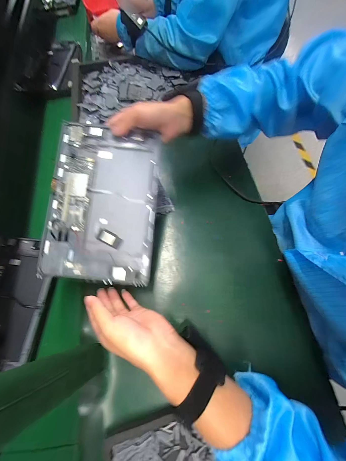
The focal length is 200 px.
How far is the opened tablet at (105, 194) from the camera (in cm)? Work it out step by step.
Edges: (106, 128), (87, 280)
Real size ≈ 24.9 cm
Size in the image = √((106 - 87)² + (280 - 128)²) = 153 px
Depth = focal length · real size / size in the image = 200 · 24.9 / 153 = 32.5 cm
